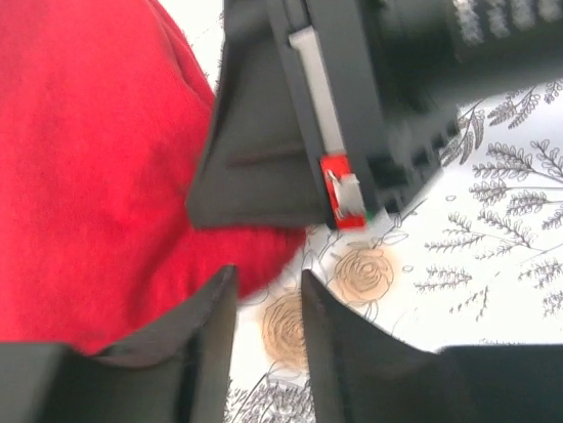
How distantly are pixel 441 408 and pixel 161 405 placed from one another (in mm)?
36

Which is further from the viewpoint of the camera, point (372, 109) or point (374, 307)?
point (374, 307)

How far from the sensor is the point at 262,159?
0.439 ft

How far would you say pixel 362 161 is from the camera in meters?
0.092

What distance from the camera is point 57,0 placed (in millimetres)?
187

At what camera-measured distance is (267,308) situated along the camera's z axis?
19.8 centimetres

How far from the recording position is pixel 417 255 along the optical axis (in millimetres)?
187

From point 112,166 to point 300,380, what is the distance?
0.136 meters

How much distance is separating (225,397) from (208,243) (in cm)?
8.7

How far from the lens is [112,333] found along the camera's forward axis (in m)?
0.182

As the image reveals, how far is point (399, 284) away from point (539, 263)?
2.41 inches

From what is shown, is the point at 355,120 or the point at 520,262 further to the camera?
the point at 520,262

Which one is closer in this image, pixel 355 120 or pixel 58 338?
pixel 355 120

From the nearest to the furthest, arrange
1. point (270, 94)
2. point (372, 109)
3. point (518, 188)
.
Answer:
1. point (372, 109)
2. point (270, 94)
3. point (518, 188)

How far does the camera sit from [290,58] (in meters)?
0.095

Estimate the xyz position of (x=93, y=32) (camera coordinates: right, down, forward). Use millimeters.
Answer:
(-87, -82, 184)

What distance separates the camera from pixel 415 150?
101 millimetres

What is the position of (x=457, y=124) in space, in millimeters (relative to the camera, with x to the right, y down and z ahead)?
(60, -30, 140)

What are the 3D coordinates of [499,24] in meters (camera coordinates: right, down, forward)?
(0.042, -0.036, 0.079)

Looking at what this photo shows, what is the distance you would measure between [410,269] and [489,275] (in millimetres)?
35

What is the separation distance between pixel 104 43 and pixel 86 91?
23 millimetres

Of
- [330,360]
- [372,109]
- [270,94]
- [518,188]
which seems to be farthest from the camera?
[518,188]

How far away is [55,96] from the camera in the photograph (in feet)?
0.611
